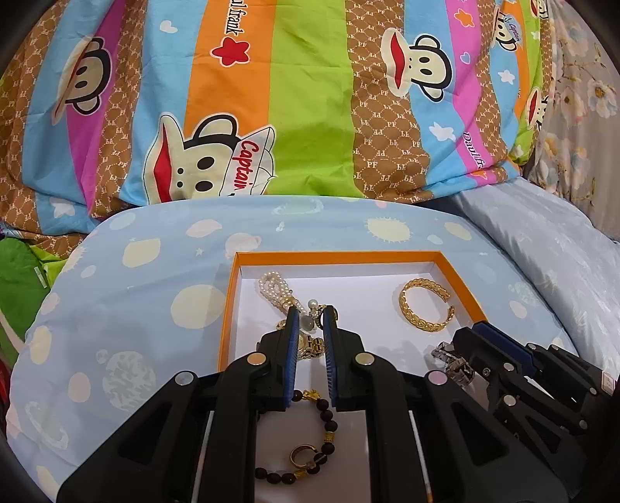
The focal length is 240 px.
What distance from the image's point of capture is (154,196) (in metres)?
0.310

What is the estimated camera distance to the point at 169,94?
253mm

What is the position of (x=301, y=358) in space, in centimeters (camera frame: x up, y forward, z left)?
(-7.6, 15.7, 0.6)

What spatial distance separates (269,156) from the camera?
345mm

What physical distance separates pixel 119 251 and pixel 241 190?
19.1 cm

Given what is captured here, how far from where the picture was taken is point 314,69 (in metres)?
0.325

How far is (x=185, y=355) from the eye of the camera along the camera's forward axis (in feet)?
0.477

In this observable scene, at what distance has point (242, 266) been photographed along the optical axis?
0.200m

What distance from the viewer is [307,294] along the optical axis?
20.4 cm

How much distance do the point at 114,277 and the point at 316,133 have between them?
342 millimetres

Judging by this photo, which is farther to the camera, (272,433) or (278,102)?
(278,102)

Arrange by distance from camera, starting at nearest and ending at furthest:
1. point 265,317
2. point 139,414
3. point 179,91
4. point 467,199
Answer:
point 139,414 → point 265,317 → point 179,91 → point 467,199

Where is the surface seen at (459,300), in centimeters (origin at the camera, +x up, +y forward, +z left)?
(-4.6, 19.0, -14.1)

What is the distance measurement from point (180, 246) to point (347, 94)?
1.163ft

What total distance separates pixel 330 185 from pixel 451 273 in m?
0.215

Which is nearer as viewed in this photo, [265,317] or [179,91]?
[265,317]

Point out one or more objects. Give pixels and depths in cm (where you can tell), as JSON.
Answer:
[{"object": "silver watch", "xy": [451, 358], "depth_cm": 14.5}, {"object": "pale blue planet-print cushion", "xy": [128, 294], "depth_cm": 17.4}, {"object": "gold ring", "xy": [302, 455]}, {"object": "orange-rimmed white box", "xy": [229, 310], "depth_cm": 15.5}, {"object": "gold cuff bracelet", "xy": [425, 306]}, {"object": "dark bead bracelet", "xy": [328, 419]}]

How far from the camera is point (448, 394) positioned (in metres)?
0.053
